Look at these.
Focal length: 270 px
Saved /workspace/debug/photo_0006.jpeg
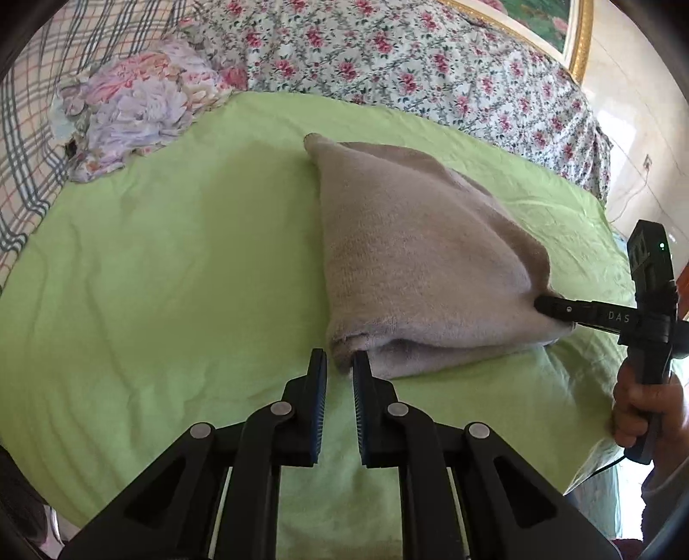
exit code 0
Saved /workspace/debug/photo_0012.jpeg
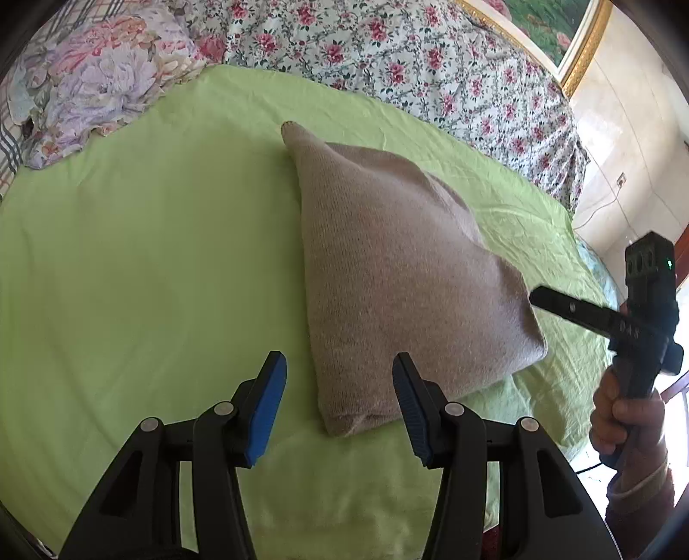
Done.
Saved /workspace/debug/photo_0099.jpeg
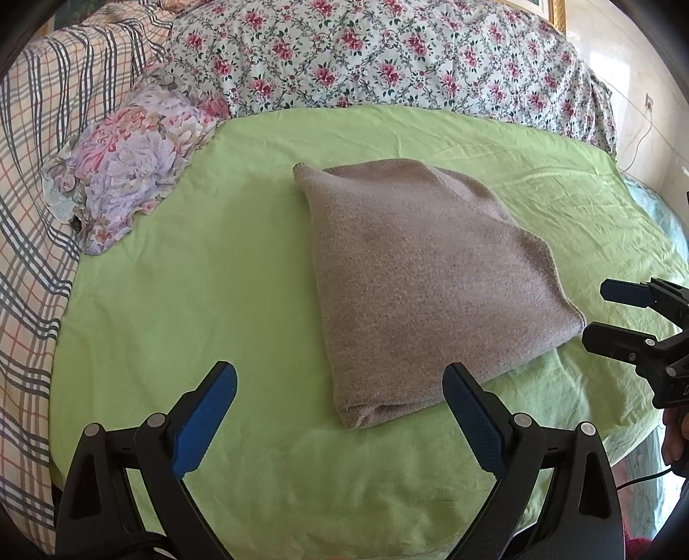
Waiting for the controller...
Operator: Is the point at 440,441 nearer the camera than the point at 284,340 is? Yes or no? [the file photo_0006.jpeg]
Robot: Yes.
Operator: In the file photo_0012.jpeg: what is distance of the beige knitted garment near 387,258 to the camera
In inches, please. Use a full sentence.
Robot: The beige knitted garment near 387,258 lies at roughly 7 inches from the camera.
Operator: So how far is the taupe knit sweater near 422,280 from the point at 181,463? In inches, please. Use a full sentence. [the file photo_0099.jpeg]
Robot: Measured in 3D, the distance from the taupe knit sweater near 422,280 to the point at 181,463 is 7 inches.
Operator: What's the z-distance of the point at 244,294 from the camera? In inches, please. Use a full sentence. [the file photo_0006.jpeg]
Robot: The point at 244,294 lies at roughly 7 inches from the camera.
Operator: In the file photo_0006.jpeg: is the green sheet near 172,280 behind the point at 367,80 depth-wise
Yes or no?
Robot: No.
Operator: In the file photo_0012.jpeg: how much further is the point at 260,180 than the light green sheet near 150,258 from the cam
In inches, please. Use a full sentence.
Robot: Behind the light green sheet near 150,258, at a greater camera distance, sits the point at 260,180, by 4 inches.
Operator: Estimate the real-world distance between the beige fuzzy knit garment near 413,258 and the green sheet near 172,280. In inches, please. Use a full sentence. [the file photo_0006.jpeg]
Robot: The distance from the beige fuzzy knit garment near 413,258 to the green sheet near 172,280 is 7 inches.
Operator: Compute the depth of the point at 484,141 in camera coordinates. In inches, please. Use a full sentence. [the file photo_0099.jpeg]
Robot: The point at 484,141 appears at a camera distance of 19 inches.
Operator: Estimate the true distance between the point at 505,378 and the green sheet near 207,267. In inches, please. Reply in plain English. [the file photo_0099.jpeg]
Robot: Straight-line distance, the point at 505,378 to the green sheet near 207,267: 13 inches.
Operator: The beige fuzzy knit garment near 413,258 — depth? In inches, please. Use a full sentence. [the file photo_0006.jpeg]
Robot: The range from the camera to the beige fuzzy knit garment near 413,258 is 7 inches.
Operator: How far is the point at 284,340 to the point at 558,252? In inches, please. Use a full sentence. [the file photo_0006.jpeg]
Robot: The straight-line distance between the point at 284,340 and the point at 558,252 is 19 inches.
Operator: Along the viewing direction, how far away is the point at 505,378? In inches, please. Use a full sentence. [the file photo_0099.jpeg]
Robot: The image puts the point at 505,378 at a depth of 7 inches.
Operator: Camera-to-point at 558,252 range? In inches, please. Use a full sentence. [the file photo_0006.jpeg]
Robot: Judging by eye, the point at 558,252 is 14 inches from the camera.
